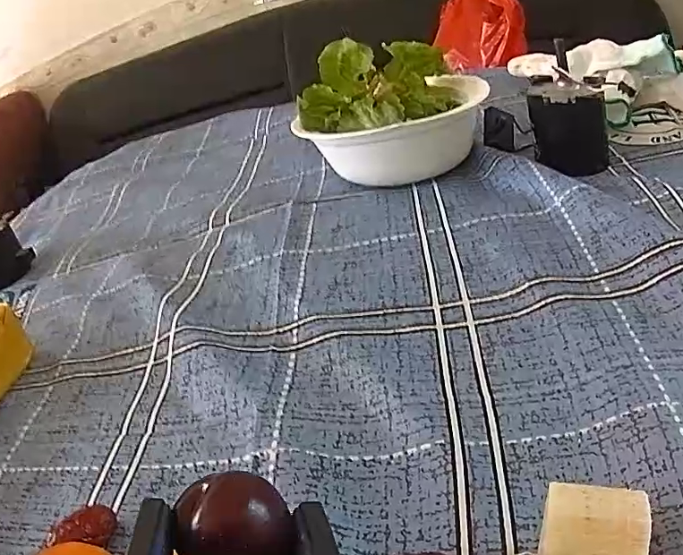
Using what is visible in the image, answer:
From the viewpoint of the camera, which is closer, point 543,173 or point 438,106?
point 543,173

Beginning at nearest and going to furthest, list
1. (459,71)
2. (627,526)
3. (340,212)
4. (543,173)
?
1. (627,526)
2. (543,173)
3. (340,212)
4. (459,71)

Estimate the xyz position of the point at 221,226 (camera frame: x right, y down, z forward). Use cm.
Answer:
(-9.0, -4.0, 41.4)

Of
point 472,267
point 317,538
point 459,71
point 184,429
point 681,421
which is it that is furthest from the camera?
point 459,71

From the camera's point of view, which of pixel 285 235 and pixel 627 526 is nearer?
pixel 627 526

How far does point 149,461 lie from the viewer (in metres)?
0.220

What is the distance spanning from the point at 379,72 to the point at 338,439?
0.299m

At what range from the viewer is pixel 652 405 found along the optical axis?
17.8cm

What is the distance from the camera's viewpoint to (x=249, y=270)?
0.340 metres

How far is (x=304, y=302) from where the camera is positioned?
0.293 metres

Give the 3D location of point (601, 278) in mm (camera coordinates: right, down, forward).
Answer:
(130, -4, 251)

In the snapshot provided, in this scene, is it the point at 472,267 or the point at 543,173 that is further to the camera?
the point at 543,173

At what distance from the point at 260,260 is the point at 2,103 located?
1.778 m

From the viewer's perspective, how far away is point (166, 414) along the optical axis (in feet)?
0.799

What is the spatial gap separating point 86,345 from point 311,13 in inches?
53.10

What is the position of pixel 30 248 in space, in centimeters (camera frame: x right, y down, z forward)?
(-30.0, -3.8, 47.7)

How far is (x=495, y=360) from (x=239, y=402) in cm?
11.4

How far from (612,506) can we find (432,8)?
4.777ft

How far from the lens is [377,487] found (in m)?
0.187

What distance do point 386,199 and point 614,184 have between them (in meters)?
0.156

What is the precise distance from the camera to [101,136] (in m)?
1.584

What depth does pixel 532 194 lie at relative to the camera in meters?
0.327

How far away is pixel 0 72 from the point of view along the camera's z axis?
169.8 cm
